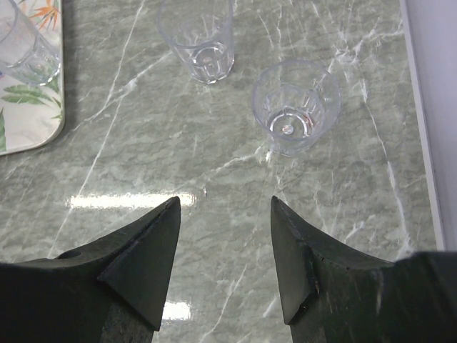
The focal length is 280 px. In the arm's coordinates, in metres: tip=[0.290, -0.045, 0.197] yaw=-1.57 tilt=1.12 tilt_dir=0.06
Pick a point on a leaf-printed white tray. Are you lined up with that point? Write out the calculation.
Leaf-printed white tray: at (32, 116)
Going straight down, the gripper lands at: (251, 223)
Offset right in the image ≈ -0.305 m
Offset up in the image ≈ 0.148 m
Image right, in the arm's axes = (cos(yaw), sin(yaw)) = (cos(-1.57), sin(-1.57)) = (0.001, -1.000)
Image up, in the arm's axes = (-sin(yaw), cos(yaw)) = (1.000, 0.001)
Move = offset right × image right + offset up × image up = -0.305 × (0.001, -1.000) + 0.148 × (1.000, 0.001) = (0.148, 0.305) m
Goal = tip + move = (0.290, -0.045) + (0.148, 0.305) = (0.438, 0.260) m
Length of the move = √(0.148² + 0.305²) = 0.339 m
Lined up (within 0.02 m)? 0.339 ≥ 0.02, so no
